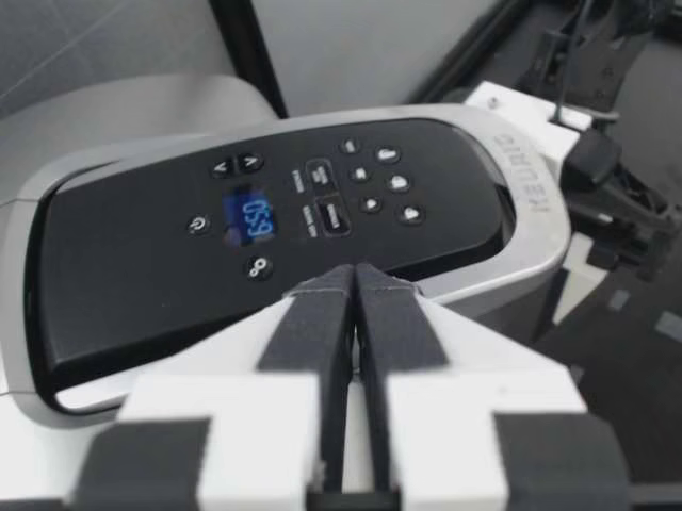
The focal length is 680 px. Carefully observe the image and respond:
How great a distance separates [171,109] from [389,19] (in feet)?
1.118

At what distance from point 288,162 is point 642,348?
0.367 meters

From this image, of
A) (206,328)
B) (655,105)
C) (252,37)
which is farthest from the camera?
(655,105)

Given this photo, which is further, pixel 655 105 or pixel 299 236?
pixel 655 105

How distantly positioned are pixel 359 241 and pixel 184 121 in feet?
0.370

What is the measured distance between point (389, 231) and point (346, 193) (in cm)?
2.4

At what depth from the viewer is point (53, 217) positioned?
0.885ft

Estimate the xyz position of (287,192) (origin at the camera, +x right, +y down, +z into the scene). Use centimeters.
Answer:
(-2.9, -2.3, 26.1)

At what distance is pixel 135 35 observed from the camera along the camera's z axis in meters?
0.400

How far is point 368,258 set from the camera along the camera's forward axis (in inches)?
9.61

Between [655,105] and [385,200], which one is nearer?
[385,200]

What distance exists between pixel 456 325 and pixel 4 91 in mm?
344

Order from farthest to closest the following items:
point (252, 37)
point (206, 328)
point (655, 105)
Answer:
point (655, 105), point (252, 37), point (206, 328)

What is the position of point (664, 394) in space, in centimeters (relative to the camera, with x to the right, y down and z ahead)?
(22.1, 10.5, 49.8)

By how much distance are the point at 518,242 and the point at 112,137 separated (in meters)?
0.182

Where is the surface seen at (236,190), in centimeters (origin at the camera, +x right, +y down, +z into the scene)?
(-4.9, -2.4, 26.3)

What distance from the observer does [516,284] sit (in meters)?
0.249

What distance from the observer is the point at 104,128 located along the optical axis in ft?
1.003

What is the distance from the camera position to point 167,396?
2.55 inches

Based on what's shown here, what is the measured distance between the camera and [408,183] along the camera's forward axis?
262 mm

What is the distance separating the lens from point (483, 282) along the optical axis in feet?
0.804

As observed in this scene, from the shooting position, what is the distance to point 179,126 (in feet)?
0.999

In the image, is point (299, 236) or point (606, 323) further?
point (606, 323)
